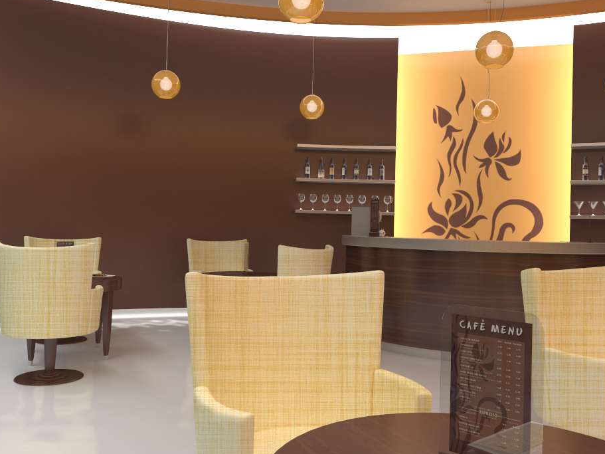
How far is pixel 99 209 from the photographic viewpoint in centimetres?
726

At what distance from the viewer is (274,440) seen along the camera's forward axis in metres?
1.94

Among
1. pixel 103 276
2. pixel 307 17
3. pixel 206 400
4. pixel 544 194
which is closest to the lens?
pixel 206 400

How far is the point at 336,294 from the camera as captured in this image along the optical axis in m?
2.15

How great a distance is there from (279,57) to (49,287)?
4.93 meters

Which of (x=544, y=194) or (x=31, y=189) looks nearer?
(x=31, y=189)

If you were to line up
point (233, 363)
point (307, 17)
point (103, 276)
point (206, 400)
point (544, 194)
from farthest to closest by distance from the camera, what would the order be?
1. point (544, 194)
2. point (103, 276)
3. point (307, 17)
4. point (233, 363)
5. point (206, 400)

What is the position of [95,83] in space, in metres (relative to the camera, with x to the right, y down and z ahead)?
(-2.53, -1.76, 7.23)

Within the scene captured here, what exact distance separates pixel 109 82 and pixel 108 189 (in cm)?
132

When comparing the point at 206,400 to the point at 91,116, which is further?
the point at 91,116

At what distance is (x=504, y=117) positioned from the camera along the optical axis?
8.26m

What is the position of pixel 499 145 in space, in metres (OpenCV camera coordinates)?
(2.78, -1.15, 8.28)

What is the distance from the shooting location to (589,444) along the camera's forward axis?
4.47 feet

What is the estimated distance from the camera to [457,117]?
27.7 feet

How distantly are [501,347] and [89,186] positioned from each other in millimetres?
6817

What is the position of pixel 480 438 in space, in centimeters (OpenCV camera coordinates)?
(35, 41, 115)

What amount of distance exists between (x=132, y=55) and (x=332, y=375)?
6.35m

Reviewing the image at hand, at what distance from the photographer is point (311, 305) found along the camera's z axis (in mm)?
2153

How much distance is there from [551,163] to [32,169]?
6.70 meters

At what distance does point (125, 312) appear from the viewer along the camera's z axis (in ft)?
24.6

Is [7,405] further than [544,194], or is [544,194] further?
[544,194]

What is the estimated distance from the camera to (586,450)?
4.35ft

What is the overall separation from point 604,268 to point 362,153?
17.2ft
